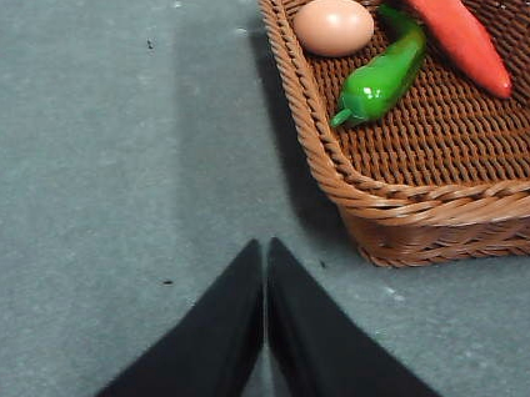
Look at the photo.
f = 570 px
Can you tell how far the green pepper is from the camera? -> 33.8 cm.
